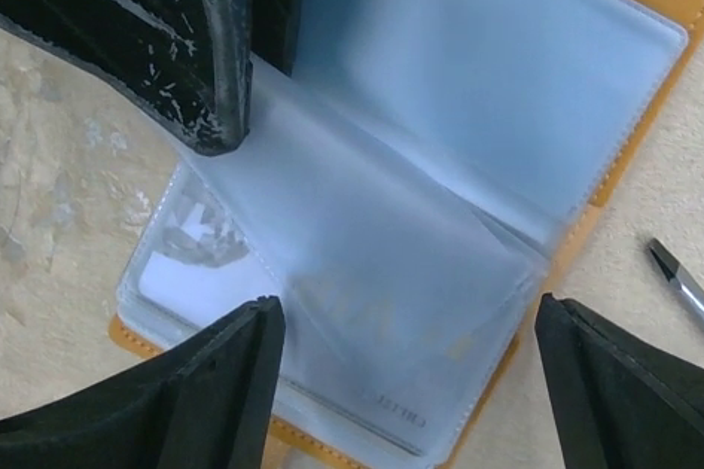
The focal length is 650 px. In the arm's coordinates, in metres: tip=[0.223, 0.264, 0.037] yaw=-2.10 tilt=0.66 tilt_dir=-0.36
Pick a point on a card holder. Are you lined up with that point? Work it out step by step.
Card holder: at (502, 26)
Spot straight below the gripper: (416, 268)
Offset right in the picture ≈ 0.019 m
Offset up in the picture ≈ 0.059 m
Picture right, in the arm's axes = (cos(yaw), sin(yaw)) = (cos(-2.10), sin(-2.10)) = (-0.505, -0.863)
Picture up, in the arm's axes = (-sin(yaw), cos(yaw)) = (0.863, -0.505)
Move = offset right × picture right + offset up × picture up = 0.019 × (-0.505, -0.863) + 0.059 × (0.863, -0.505) = (0.041, -0.046) m
New position = tip + move = (0.223, 0.264) + (0.041, -0.046) = (0.264, 0.218) m
Length of the move = √(0.041² + (-0.046)²) = 0.062 m
Lined up (within 0.02 m)? 0.062 ≥ 0.02, so no
